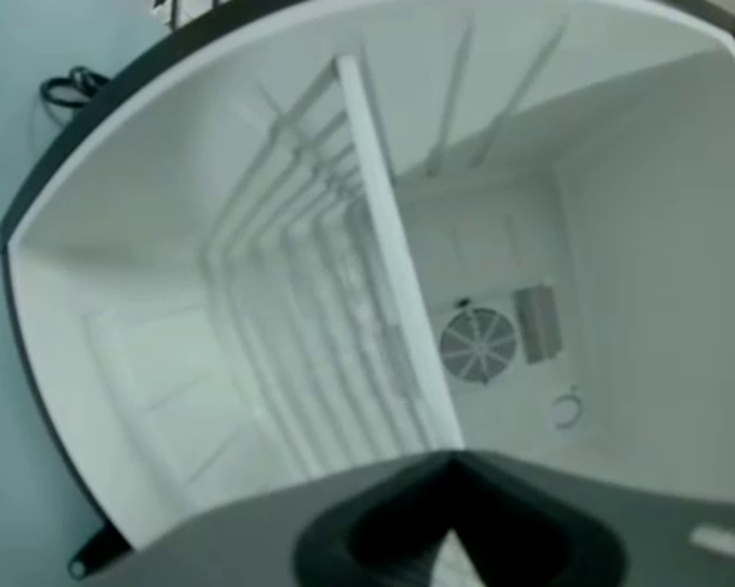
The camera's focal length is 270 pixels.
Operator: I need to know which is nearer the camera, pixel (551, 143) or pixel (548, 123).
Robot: Pixel (548, 123)
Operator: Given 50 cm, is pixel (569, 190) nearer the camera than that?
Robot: Yes
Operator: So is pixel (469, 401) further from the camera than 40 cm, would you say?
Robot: No
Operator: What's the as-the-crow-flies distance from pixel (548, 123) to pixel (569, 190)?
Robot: 9.7 cm
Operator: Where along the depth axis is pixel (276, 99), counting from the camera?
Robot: 11.0 cm
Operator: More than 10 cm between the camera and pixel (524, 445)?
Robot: Yes
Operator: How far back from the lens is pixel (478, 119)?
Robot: 14.2 cm
